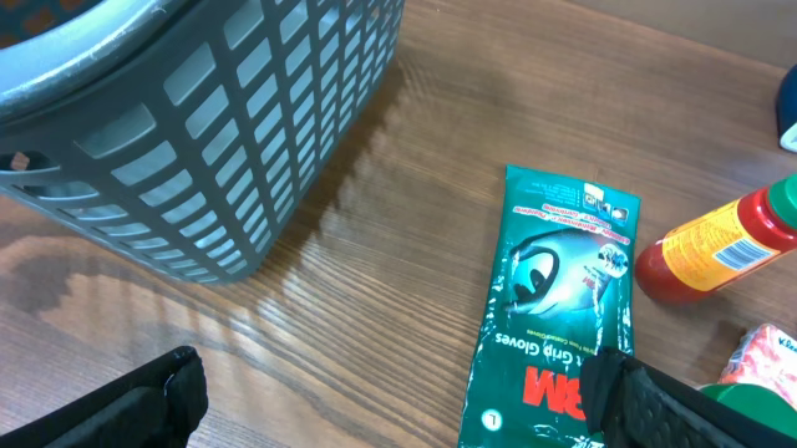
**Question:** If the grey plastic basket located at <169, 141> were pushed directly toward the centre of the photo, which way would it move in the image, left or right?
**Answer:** Right

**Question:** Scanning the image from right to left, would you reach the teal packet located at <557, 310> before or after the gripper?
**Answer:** Before

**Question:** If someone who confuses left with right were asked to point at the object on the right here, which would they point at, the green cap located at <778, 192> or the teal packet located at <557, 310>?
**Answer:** The teal packet

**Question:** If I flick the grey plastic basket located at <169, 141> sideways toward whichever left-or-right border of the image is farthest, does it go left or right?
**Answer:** Right

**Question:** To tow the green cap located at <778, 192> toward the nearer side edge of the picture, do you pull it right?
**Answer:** Yes

